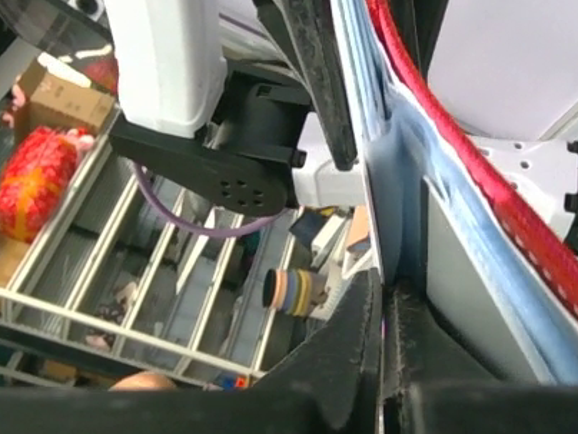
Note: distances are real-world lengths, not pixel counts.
Input: How far is pixel <329, 95> to pixel <306, 238>?
Output: Straight-line distance, pixel <329, 95> to pixel <306, 238>: 12.9 feet.
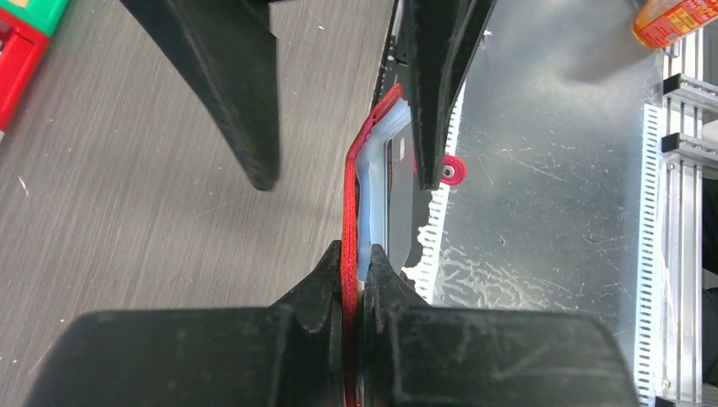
Input: How far is pixel <157, 84> to pixel <423, 236>?
Output: Straight-line distance, pixel <157, 84> to pixel <423, 236>: 1.3 feet.
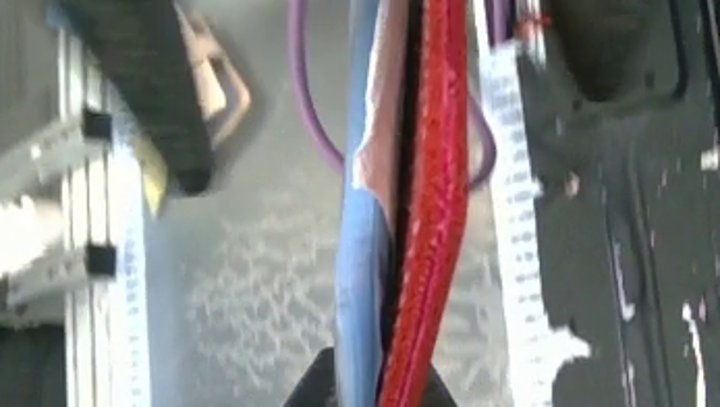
Input: How far is pixel <241, 181> to pixel <324, 196>?
Output: Straight-line distance, pixel <241, 181> to pixel <324, 196>: 0.3 feet.
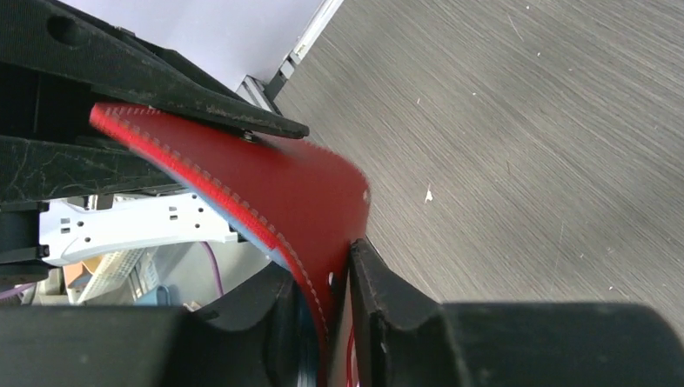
Input: How far is pixel <484, 103> to pixel <591, 21>?
Output: Straight-line distance, pixel <484, 103> to pixel <591, 21>: 0.4 feet.
